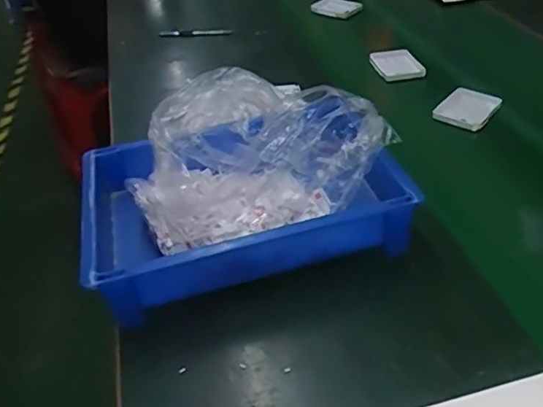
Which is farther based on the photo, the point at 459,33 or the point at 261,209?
the point at 459,33

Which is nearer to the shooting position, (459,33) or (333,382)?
(333,382)

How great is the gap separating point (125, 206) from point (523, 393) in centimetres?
43.6

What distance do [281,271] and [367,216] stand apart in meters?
0.10

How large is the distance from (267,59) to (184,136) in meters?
0.48

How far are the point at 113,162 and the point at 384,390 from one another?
1.221ft

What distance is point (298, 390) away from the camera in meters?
0.42

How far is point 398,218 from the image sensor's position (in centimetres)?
47.8

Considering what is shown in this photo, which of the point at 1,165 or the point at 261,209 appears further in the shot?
the point at 1,165

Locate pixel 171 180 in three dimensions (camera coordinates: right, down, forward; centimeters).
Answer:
(-9.2, -2.1, 49.0)

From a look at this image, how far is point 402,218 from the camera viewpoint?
1.570 ft

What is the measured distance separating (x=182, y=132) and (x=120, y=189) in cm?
12.6

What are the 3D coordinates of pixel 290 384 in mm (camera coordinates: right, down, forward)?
(16, 144, 421)

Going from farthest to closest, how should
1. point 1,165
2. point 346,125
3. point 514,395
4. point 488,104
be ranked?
point 1,165, point 488,104, point 346,125, point 514,395

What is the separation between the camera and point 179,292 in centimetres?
47.6

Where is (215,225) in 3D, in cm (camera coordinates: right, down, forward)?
(-5.1, 2.0, 48.6)

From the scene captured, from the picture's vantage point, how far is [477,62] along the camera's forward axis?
3.678 ft

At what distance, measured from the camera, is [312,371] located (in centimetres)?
42.9

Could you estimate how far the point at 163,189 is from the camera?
0.50m

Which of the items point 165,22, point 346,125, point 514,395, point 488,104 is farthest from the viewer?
point 165,22

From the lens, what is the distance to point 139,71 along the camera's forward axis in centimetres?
91.5

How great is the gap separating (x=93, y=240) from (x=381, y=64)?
1.878 feet

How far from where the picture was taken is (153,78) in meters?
0.94
